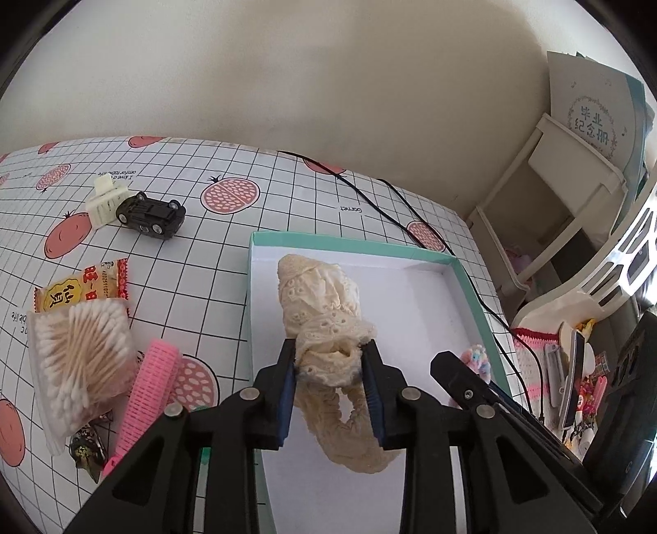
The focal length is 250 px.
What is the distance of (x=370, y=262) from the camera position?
251mm

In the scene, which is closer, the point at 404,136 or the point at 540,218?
the point at 404,136

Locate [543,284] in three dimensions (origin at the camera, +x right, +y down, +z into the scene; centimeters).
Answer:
(64.1, 0.5, 54.5)

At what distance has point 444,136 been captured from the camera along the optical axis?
0.371 meters

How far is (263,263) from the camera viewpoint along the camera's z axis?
0.213 meters

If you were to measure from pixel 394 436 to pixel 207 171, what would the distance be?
1.057ft

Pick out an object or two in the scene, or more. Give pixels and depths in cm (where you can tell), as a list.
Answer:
- open teal-edged box (263, 242): 20.1 cm
- snack packet (82, 288)
- black toy car (150, 215): 17.5 cm
- grid-and-pomegranate cloth (288, 193): 28.6 cm
- pink hair roller (150, 390): 11.0 cm
- cream lace scrunchie (325, 329)

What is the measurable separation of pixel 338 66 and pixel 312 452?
1.536ft

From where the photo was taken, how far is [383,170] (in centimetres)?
43.9

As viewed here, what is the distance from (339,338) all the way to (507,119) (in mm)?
519

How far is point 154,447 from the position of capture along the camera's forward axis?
0.049m

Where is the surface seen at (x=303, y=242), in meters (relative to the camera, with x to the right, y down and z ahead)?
(-0.021, -0.034, 0.211)

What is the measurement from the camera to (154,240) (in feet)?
0.630

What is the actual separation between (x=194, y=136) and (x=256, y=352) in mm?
417

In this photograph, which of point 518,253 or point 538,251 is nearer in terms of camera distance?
point 518,253

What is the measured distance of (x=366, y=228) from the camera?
0.962 ft

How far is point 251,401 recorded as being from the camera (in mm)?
74

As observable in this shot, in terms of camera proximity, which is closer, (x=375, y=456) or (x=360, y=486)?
(x=375, y=456)
